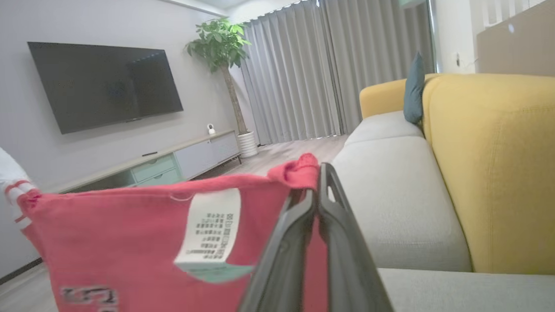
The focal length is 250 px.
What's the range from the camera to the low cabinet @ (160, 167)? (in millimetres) The low cabinet @ (160, 167) sits about 2364 mm away.
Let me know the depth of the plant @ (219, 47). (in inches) Looks like 131.2 in.
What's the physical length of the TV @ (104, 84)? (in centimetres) 122.9 cm.
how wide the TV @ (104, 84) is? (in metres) It measures about 0.748 m.
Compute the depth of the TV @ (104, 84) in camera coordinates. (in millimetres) I'd say 2235 mm.
